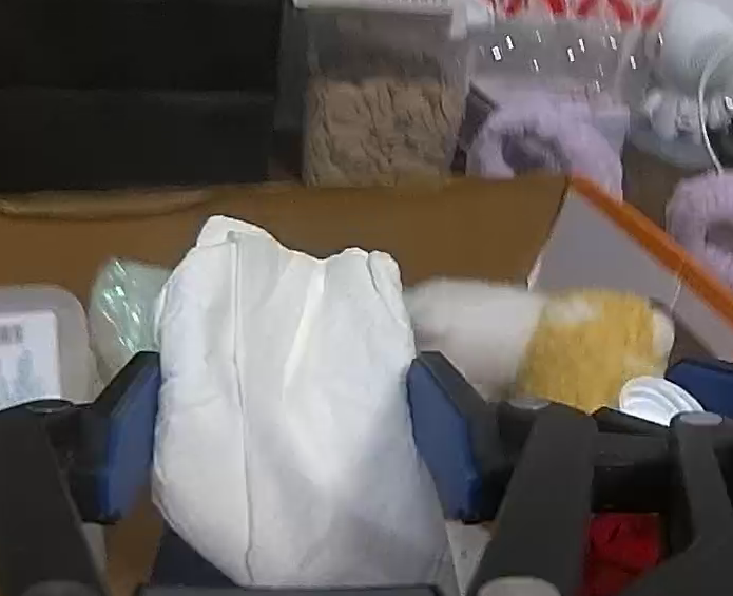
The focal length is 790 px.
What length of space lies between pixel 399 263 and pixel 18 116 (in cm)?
24.6

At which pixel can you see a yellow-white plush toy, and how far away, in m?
(571,331), 0.284 m

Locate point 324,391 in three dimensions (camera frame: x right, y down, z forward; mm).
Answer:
(-7, 17, 141)

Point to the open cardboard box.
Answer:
(487, 212)

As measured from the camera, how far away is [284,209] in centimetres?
33.7

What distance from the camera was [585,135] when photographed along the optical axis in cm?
42.7

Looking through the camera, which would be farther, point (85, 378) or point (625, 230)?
point (625, 230)

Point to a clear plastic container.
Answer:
(12, 358)

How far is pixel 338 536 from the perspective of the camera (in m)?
0.130

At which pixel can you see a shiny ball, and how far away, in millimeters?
(116, 307), 273 millimeters

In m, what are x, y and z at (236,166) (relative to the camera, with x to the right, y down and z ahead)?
(-0.079, -0.080, 0.473)

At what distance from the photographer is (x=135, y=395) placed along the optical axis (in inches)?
4.88

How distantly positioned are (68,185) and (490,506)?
41.5 cm

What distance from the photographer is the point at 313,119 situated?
471 millimetres

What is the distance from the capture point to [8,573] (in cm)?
6.6

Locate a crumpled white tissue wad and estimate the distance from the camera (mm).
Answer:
(291, 400), 137 mm

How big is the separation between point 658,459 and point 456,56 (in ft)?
1.286

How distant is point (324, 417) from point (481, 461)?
0.041 m

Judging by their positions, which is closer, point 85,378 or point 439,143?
point 85,378

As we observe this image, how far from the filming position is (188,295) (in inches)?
5.87

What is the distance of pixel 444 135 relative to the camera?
19.11 inches
